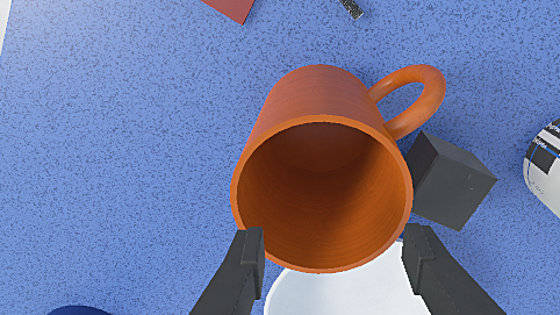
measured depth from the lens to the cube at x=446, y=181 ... 22.8 centimeters
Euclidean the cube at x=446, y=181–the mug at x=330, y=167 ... 8.2 centimeters
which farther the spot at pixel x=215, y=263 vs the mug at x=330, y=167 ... the spot at pixel x=215, y=263
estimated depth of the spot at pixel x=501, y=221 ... 28.5 centimeters
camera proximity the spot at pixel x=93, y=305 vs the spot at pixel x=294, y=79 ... the spot at pixel x=294, y=79
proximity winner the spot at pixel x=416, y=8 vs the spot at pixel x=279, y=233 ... the spot at pixel x=279, y=233
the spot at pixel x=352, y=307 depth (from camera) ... 32.7 centimeters
